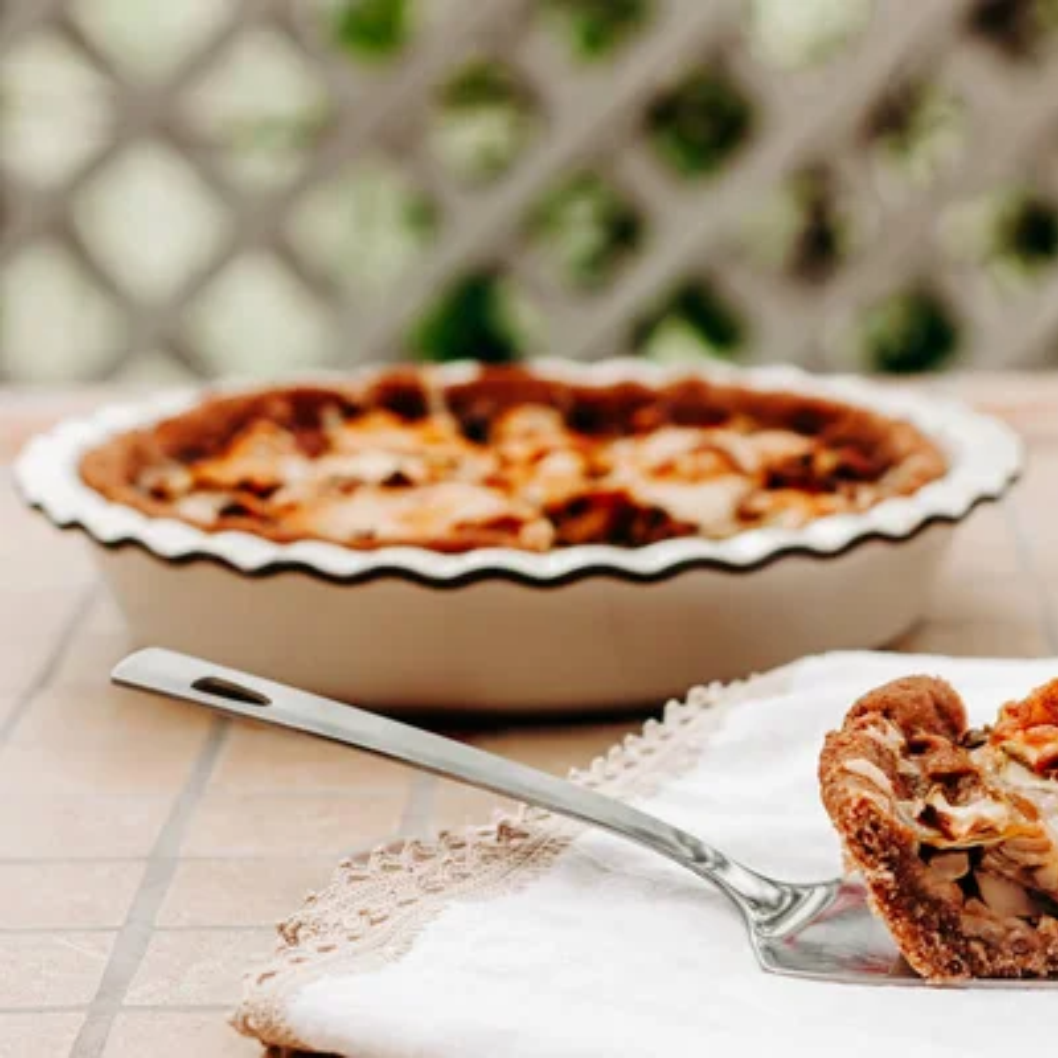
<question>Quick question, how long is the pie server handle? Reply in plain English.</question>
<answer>At full length, the pie server handle measures close to 5.8 in.</answer>
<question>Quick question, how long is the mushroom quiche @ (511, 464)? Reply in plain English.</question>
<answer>At full length, the mushroom quiche @ (511, 464) measures close to 9.1 in.</answer>
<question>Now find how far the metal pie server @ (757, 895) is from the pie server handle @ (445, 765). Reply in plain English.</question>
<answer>Between the pie server handle @ (445, 765) and the metal pie server @ (757, 895), the distance is 2.8 in.</answer>
